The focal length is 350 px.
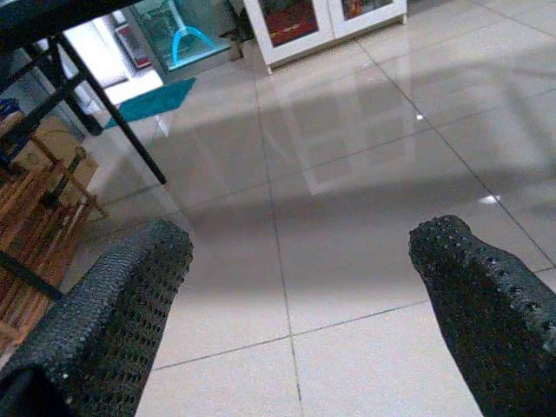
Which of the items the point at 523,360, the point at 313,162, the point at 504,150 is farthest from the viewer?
the point at 313,162

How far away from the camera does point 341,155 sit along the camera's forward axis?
1090 millimetres

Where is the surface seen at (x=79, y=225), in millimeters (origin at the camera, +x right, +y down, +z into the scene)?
(-676, 74, 1210)

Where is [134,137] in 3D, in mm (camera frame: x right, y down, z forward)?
(-487, -227, 1208)

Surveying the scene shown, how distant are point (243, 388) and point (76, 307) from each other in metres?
0.732

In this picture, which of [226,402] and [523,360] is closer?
[523,360]

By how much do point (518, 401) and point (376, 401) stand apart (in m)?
0.641

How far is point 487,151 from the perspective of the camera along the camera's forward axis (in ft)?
2.968

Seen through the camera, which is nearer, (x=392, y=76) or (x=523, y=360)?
(x=523, y=360)

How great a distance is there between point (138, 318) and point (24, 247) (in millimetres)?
1256

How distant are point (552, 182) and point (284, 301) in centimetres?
66.1

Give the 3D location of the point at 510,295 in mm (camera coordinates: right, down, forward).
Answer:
(42, 17, 63)

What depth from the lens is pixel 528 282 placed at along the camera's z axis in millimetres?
65

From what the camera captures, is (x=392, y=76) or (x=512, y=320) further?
(x=392, y=76)

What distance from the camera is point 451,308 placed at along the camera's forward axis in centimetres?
8.4

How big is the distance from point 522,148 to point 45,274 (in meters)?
1.381

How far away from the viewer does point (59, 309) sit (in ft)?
0.201

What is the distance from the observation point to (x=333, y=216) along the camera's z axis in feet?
3.044

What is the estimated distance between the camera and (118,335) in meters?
0.064

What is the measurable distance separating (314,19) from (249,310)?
1.325m

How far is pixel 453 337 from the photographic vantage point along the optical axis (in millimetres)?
85

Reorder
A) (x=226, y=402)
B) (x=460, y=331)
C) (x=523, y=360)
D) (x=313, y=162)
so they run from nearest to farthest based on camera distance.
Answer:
(x=523, y=360) → (x=460, y=331) → (x=226, y=402) → (x=313, y=162)

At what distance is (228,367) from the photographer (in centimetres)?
74.5
